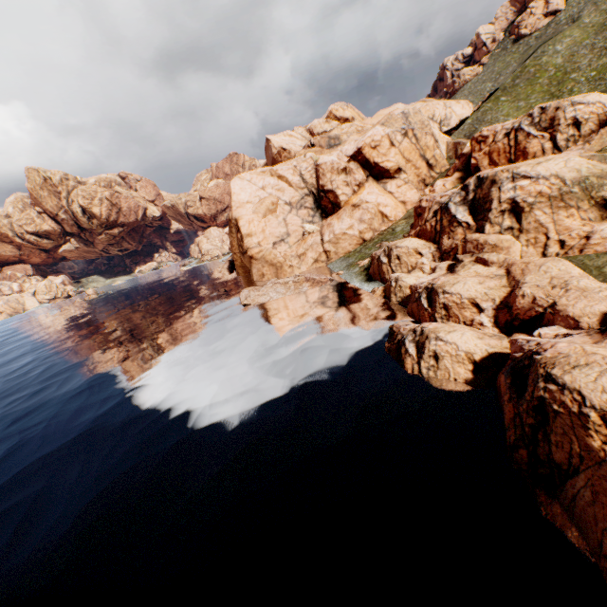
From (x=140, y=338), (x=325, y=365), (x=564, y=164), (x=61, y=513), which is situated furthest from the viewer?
(x=140, y=338)

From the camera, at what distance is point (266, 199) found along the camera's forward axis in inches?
2350

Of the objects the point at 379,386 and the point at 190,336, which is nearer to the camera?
the point at 379,386

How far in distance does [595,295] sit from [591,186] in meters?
12.1

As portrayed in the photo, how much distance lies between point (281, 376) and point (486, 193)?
23.1 meters

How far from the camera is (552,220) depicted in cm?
2236

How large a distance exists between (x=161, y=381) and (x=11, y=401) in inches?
701

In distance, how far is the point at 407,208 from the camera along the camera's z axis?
5575 centimetres

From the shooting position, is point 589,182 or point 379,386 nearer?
point 379,386

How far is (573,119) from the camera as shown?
3944 centimetres

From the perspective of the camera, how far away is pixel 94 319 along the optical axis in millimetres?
60938

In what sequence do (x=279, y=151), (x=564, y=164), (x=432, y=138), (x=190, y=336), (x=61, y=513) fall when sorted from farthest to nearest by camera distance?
(x=279, y=151), (x=432, y=138), (x=190, y=336), (x=564, y=164), (x=61, y=513)

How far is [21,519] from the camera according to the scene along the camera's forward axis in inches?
593

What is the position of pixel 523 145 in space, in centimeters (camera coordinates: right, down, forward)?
(3102, -2231, 4288)

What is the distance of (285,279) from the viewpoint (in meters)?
41.7

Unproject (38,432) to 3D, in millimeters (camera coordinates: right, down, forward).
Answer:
(-19912, 9724, 22797)

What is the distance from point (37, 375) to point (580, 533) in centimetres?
4826

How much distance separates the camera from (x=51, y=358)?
41.6 metres

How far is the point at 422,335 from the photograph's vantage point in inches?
733

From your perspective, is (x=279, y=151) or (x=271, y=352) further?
(x=279, y=151)

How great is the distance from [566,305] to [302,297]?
27048 millimetres

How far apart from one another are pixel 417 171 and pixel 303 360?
5246 centimetres

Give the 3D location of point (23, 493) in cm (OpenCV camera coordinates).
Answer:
(-1554, 1054, 1683)
